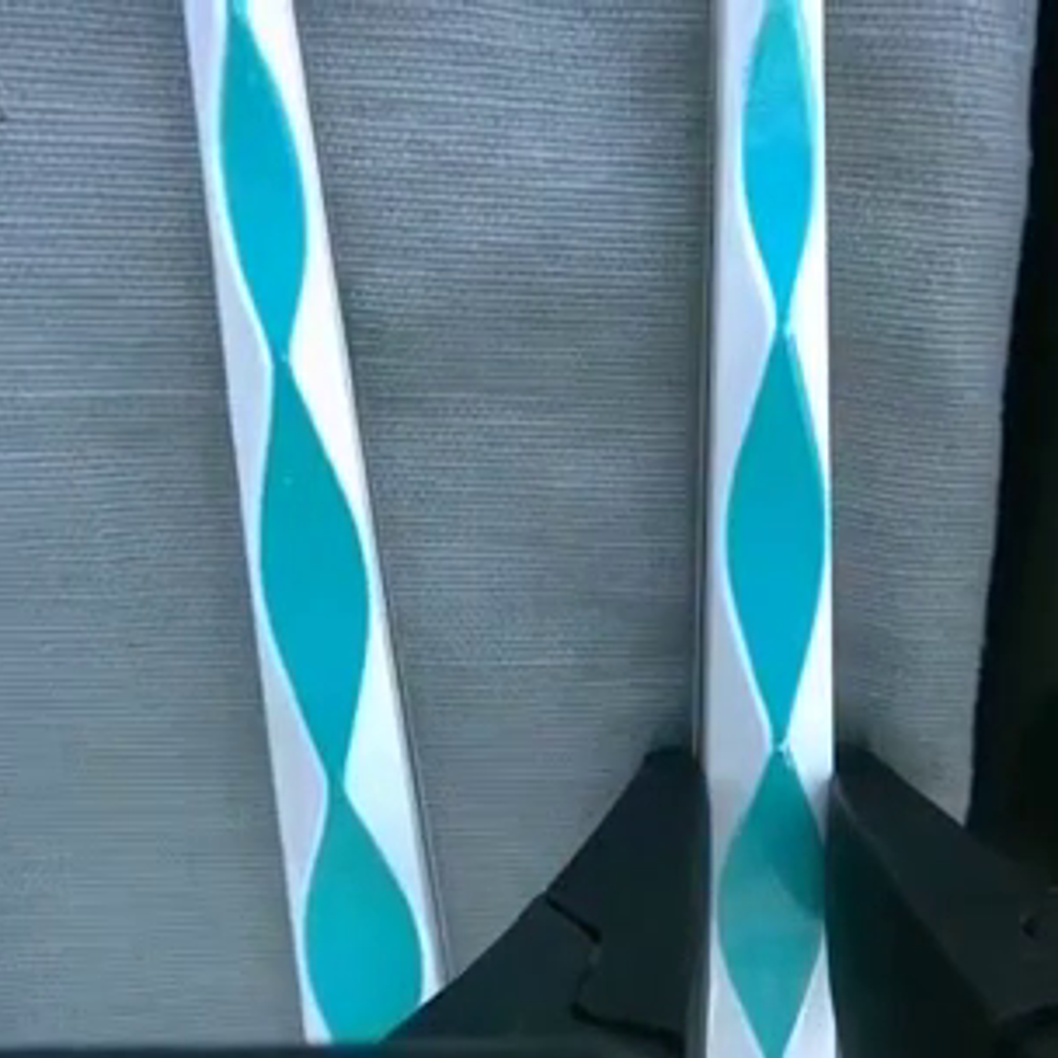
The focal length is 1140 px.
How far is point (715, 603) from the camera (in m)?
0.099
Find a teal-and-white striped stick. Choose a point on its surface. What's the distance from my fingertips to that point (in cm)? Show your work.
Where the fingertips would meet: pixel (790, 817), depth ≈ 10.9 cm
Teal-and-white striped stick: pixel (356, 875), depth ≈ 10.7 cm
Ahead = object depth − fingertip depth = 10.7 − 10.9 = -0.2 cm
Right of the fingertips ≈ -4.1 cm
Down from the fingertips ≈ 0.5 cm
Distance = √(ahead² + right² + down²) = √((-0.2)² + (-4.1)² + 0.5²) = 4.1 cm
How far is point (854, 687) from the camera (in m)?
0.110
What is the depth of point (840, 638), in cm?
10.8
